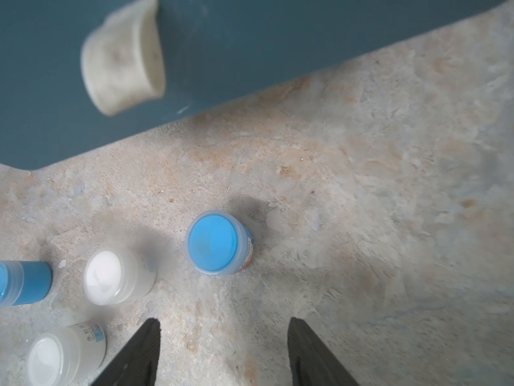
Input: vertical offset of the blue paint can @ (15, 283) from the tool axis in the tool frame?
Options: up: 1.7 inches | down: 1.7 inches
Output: down: 1.7 inches
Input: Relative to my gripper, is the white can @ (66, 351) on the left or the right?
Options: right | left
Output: left
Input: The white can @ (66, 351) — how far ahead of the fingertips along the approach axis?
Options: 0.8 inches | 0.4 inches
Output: 0.8 inches
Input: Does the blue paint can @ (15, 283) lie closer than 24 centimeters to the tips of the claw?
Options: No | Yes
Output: Yes
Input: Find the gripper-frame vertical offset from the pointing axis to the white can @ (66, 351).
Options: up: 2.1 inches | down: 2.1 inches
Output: down: 2.1 inches
